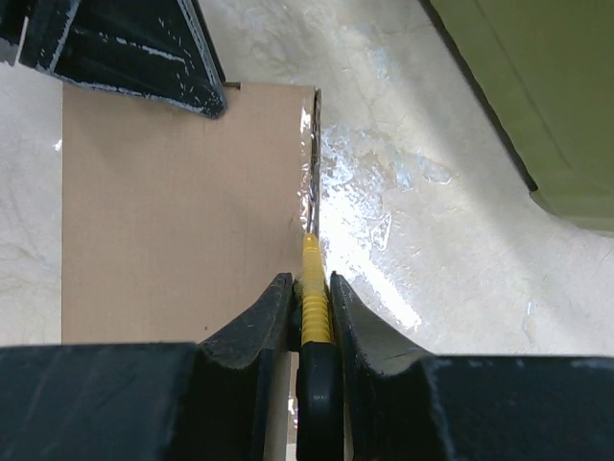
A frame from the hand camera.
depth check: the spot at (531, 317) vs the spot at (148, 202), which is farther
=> The spot at (531, 317), it's more distant.
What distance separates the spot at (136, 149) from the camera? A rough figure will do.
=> Roughly 8 inches.
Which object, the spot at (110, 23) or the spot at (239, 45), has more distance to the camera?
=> The farther one is the spot at (239, 45).
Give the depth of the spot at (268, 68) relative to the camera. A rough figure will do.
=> It's 9 inches away.
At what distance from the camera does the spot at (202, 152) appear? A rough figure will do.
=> 8 inches or so.
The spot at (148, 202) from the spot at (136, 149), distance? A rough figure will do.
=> Straight line: 1 inch.
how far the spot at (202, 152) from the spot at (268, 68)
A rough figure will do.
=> Around 3 inches.
